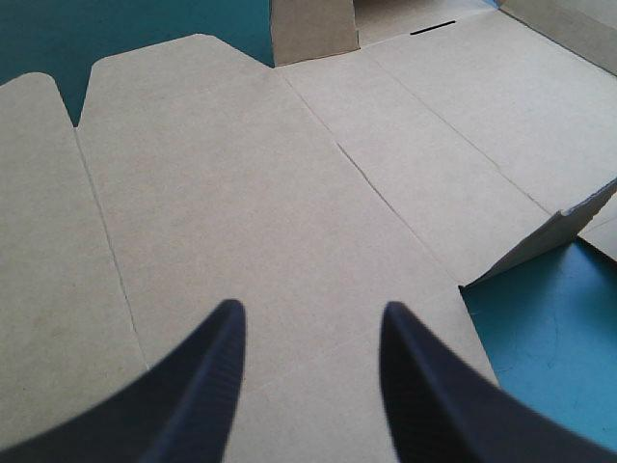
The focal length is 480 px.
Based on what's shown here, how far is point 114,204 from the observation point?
1.139 feet

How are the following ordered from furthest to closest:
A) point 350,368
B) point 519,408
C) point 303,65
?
1. point 303,65
2. point 350,368
3. point 519,408

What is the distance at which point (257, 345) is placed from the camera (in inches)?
10.76

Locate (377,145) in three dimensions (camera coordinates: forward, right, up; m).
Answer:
(0.393, 0.058, 0.053)

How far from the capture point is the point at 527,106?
422 mm

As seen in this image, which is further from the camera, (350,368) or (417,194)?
(417,194)

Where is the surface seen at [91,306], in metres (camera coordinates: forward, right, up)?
(0.290, -0.131, -0.059)

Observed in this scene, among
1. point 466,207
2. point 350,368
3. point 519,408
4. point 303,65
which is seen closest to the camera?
point 519,408

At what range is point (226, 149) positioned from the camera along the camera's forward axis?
1.272 ft

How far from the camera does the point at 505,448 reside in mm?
63

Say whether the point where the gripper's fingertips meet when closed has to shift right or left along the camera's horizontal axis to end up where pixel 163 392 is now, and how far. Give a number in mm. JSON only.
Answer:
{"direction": "left", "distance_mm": 24}

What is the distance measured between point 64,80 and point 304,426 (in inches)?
15.46

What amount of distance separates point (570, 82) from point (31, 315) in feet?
1.550

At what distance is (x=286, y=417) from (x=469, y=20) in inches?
18.03

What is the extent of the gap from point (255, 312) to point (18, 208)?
0.638ft

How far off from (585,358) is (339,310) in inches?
5.53

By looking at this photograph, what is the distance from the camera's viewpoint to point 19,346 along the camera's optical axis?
273 millimetres

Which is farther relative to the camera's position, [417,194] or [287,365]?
[417,194]

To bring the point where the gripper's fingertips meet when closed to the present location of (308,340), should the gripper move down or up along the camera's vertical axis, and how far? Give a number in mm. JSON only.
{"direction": "down", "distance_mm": 44}

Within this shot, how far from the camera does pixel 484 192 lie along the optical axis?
355mm

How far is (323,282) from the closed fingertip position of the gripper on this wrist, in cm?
18.1

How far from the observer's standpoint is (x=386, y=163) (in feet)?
1.239

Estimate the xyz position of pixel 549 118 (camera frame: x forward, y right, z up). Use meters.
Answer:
(0.410, 0.207, 0.078)

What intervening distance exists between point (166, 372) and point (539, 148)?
0.376 m

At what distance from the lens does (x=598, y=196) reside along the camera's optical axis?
255 millimetres

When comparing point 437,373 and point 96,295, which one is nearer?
point 437,373

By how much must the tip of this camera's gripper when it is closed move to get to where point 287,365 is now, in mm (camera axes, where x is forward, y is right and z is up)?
(143, -12, -55)
